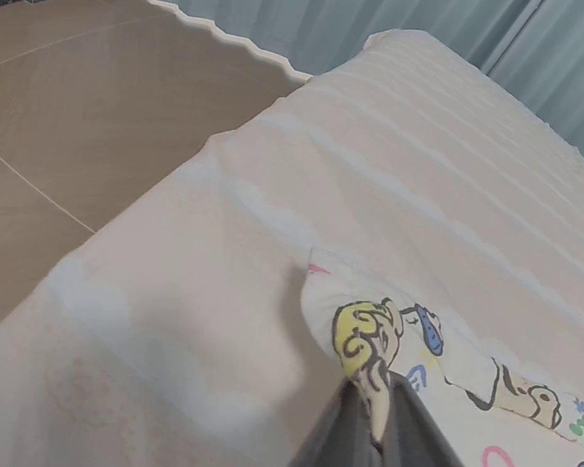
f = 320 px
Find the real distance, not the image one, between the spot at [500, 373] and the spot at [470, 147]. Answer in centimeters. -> ~25.0 cm
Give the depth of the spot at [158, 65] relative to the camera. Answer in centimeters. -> The camera is 96.2 cm from the spot at [158, 65].
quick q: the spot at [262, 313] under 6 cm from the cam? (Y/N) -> N
